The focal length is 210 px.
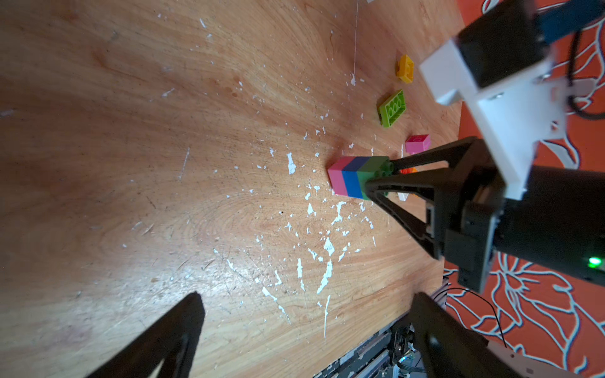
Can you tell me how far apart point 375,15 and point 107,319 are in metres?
0.40

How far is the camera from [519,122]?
115 mm

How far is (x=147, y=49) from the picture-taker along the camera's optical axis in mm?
127

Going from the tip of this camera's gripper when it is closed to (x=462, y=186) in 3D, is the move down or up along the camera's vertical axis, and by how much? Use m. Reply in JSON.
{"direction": "up", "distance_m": 0.048}

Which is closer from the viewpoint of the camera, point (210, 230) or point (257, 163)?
point (210, 230)

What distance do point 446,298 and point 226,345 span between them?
2.413 ft

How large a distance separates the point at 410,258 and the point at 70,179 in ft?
1.62

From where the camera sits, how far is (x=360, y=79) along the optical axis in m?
0.28

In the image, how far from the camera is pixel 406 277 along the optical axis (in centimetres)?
43.3

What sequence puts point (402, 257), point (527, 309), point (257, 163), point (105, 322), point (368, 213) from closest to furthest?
point (105, 322) → point (257, 163) → point (368, 213) → point (402, 257) → point (527, 309)

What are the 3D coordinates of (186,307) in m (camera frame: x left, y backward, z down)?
(0.048, -0.085, 0.047)

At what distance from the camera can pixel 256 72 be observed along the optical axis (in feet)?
0.58

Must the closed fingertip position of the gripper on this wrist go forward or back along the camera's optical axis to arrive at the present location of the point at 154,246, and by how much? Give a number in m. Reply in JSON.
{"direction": "forward", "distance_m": 0.041}

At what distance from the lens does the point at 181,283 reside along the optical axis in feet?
0.49

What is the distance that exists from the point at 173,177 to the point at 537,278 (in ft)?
2.70

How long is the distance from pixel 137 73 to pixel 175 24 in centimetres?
4.0

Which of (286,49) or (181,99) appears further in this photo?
(286,49)

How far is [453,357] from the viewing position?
6.8cm

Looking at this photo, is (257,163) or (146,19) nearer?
(146,19)

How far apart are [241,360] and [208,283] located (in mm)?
80

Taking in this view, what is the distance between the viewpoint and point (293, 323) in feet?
0.74

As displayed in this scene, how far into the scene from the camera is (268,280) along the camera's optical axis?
200mm

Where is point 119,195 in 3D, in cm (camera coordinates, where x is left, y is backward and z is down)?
(10.8, -12.3, 0.7)

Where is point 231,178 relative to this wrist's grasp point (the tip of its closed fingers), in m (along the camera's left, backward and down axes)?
(0.059, -0.073, -0.054)

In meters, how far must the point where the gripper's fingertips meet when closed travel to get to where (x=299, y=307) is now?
0.15

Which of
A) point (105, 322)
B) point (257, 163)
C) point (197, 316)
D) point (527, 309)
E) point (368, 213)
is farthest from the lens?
point (527, 309)

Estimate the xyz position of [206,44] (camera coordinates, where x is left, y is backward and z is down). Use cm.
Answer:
(7.0, -14.9, -9.1)
